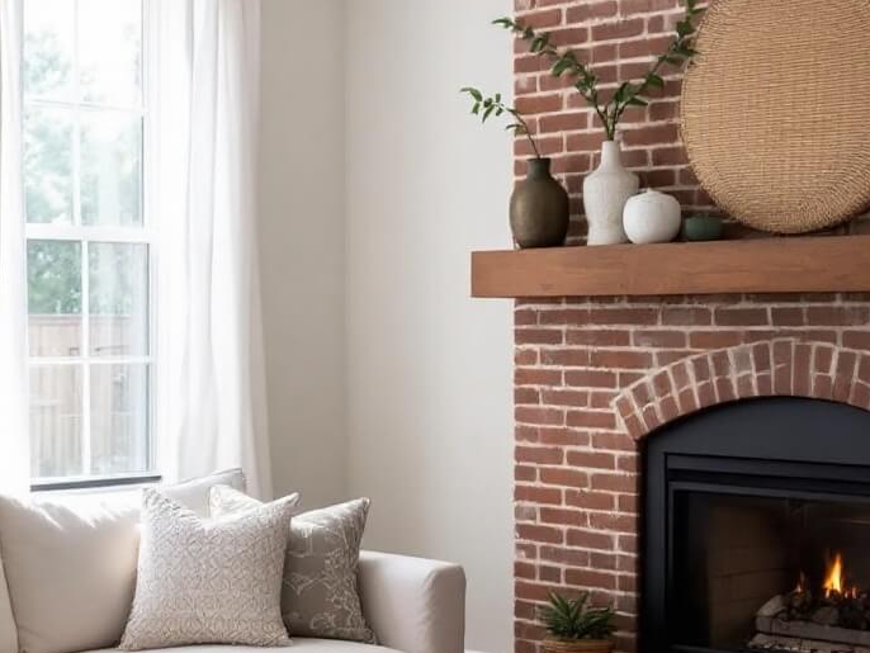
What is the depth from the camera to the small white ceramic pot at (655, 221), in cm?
507.0
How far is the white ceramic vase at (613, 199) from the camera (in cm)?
521.1
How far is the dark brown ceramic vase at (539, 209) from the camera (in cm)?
542.2
